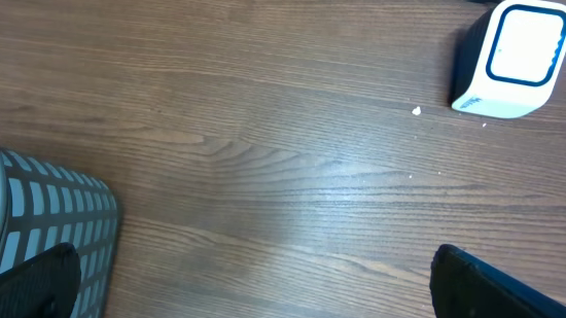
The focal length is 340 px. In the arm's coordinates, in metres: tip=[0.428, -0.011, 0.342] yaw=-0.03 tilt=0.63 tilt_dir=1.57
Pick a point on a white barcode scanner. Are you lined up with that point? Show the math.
White barcode scanner: at (513, 49)
Going straight down, the gripper lands at: (255, 216)
Offset right in the image ≈ 0.294 m
Offset up in the image ≈ 0.194 m
Image right, in the arm's axes = (cos(yaw), sin(yaw)) = (cos(-0.03), sin(-0.03)) = (1.000, -0.030)
Image up, in the arm's axes = (-sin(yaw), cos(yaw)) = (0.030, 1.000)
Move = offset right · image right + offset up · image up = 0.294 · (1.000, -0.030) + 0.194 · (0.030, 1.000) = (0.300, 0.185) m
Goal = tip + move = (0.428, -0.011) + (0.300, 0.185) = (0.728, 0.174) m
Distance to move = √(0.300² + 0.185²) = 0.352 m
Lined up (within 0.02 m)? 0.352 ≥ 0.02, so no
